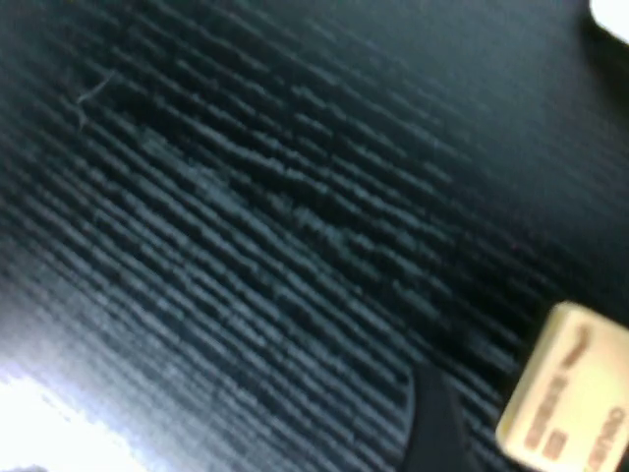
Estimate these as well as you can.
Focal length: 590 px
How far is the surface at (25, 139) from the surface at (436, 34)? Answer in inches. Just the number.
4.1
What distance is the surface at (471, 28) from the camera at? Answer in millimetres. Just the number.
140
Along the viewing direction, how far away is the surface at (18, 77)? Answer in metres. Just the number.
0.149
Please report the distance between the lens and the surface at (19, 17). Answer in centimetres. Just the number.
14.9
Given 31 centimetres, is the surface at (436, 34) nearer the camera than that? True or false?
true
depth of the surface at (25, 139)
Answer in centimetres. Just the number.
15.1
